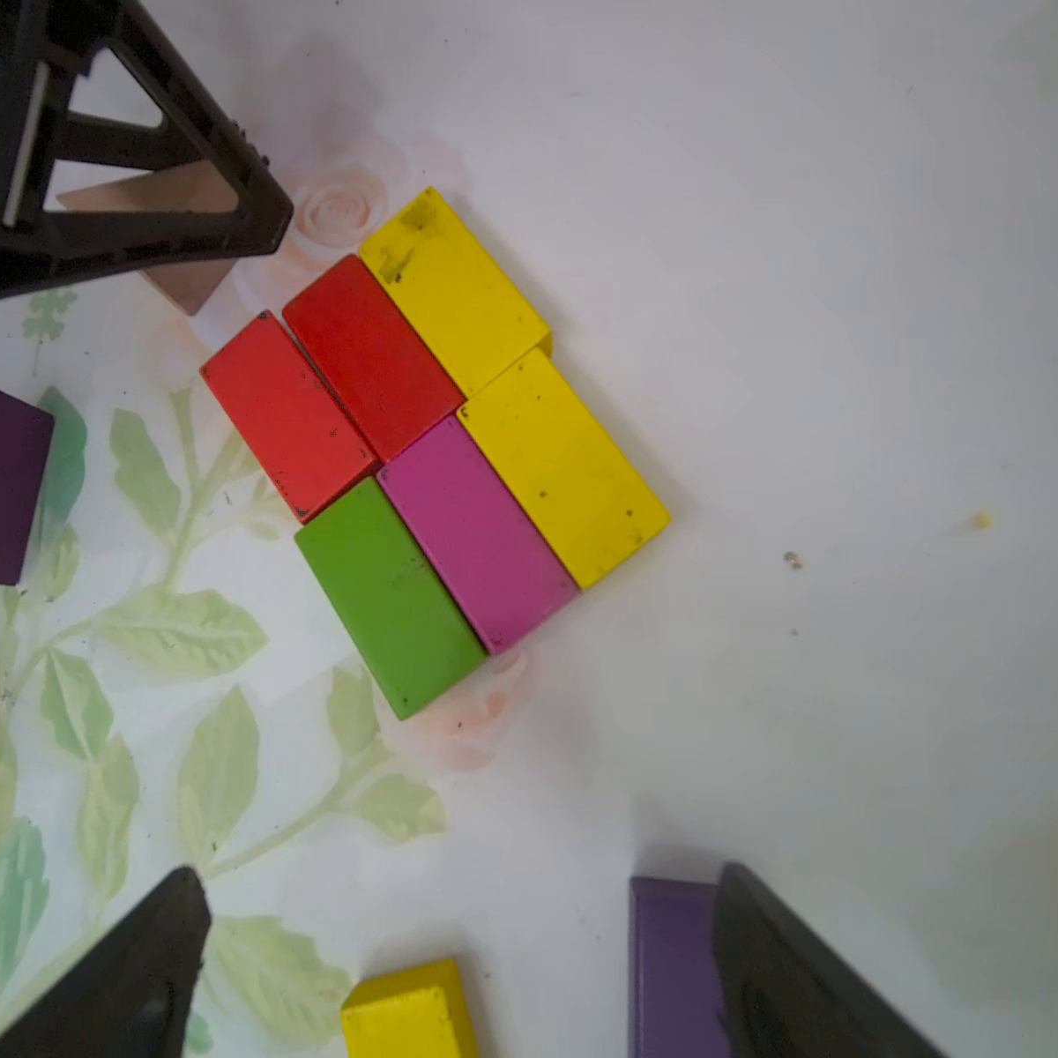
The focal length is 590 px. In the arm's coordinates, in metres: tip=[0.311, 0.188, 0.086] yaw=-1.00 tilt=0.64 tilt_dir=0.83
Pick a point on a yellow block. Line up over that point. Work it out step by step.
Yellow block: at (404, 1007)
Spot straight below the gripper: (510, 786)
Gap right in the image ≈ -0.026 m
Gap up in the image ≈ -0.048 m
Image right, in the arm's axes = (cos(yaw), sin(yaw)) = (cos(-1.00), sin(-1.00)) = (0.540, -0.841)
Image up, in the arm's axes = (-sin(yaw), cos(yaw)) = (0.841, 0.540)
Move = gap right × image right + gap up × image up = -0.026 × (0.540, -0.841) + (-0.048) × (0.841, 0.540) = (-0.054, -0.004) m
Goal = tip + move = (0.311, 0.188) + (-0.054, -0.004) = (0.257, 0.184) m
Length of the move = √((-0.054)² + (-0.004)²) = 0.054 m
Already lined up (within 0.02 m)? 0.054 ≥ 0.02, so no
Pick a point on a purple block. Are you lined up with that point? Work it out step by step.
Purple block: at (670, 960)
Spot straight below the gripper: (510, 786)
Gap right in the image ≈ 0.041 m
Gap up in the image ≈ -0.033 m
Image right, in the arm's axes = (cos(yaw), sin(yaw)) = (cos(-1.00), sin(-1.00)) = (0.540, -0.841)
Image up, in the arm's axes = (-sin(yaw), cos(yaw)) = (0.841, 0.540)
Move = gap right × image right + gap up × image up = 0.041 × (0.540, -0.841) + (-0.033) × (0.841, 0.540) = (-0.006, -0.052) m
Goal = tip + move = (0.311, 0.188) + (-0.006, -0.052) = (0.305, 0.136) m
Length of the move = √((-0.006)² + (-0.052)²) = 0.052 m
Lined up (within 0.02 m)? 0.052 ≥ 0.02, so no
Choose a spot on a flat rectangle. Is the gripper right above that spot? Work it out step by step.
Flat rectangle: at (430, 440)
Spot straight below the gripper: (510, 786)
Gap right in the image ≈ -0.021 m
Gap up in the image ≈ 0.092 m
Image right, in the arm's axes = (cos(yaw), sin(yaw)) = (cos(-1.00), sin(-1.00)) = (0.540, -0.841)
Image up, in the arm's axes = (-sin(yaw), cos(yaw)) = (0.841, 0.540)
Move = gap right × image right + gap up × image up = -0.021 × (0.540, -0.841) + 0.092 × (0.841, 0.540) = (0.066, 0.067) m
Goal = tip + move = (0.311, 0.188) + (0.066, 0.067) = (0.377, 0.255) m
Length of the move = √(0.066² + 0.067²) = 0.094 m
Lined up (within 0.02 m)? 0.094 ≥ 0.02, so no
